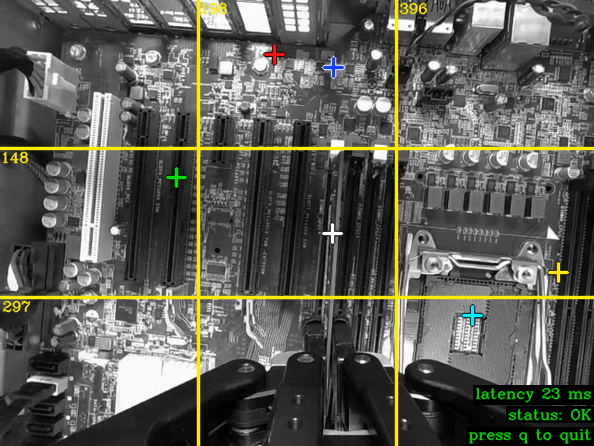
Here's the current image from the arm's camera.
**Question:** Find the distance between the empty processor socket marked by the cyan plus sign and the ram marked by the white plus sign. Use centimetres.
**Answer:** 8.4

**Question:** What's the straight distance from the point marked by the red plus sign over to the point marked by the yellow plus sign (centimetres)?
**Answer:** 18.8

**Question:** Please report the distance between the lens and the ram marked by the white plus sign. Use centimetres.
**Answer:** 19.1

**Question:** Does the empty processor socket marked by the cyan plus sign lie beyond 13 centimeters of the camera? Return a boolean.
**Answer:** True

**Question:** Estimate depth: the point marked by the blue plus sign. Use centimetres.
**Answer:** 19.2

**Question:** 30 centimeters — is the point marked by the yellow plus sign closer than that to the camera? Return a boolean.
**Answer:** True

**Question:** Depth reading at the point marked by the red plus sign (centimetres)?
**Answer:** 19.3

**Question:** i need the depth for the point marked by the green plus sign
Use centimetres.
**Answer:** 18.8

